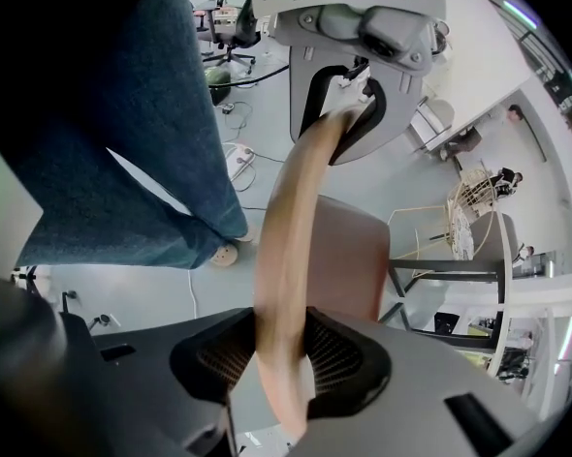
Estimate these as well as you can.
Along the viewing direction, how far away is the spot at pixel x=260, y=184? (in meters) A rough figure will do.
Approx. 0.81 meters.

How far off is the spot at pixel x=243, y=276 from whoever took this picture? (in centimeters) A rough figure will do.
Approx. 68 centimeters.

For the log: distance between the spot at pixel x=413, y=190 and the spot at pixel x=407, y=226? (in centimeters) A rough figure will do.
Approx. 48 centimeters.

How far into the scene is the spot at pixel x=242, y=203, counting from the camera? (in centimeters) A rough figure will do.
Approx. 77 centimeters.

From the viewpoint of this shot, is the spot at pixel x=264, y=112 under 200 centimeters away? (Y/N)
Y.

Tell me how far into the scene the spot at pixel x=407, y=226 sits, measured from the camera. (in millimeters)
Approx. 1062 millimeters.

